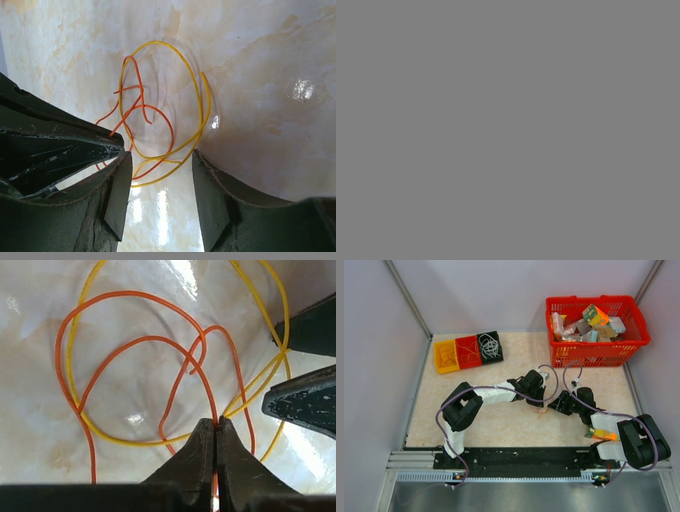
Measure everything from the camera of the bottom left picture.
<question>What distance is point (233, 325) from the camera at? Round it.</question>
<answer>16 centimetres</answer>
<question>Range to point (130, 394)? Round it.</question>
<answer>16 centimetres</answer>
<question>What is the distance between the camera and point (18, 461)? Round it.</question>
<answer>15 centimetres</answer>
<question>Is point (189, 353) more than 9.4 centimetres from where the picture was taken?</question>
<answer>yes</answer>
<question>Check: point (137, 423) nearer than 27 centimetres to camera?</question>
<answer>yes</answer>
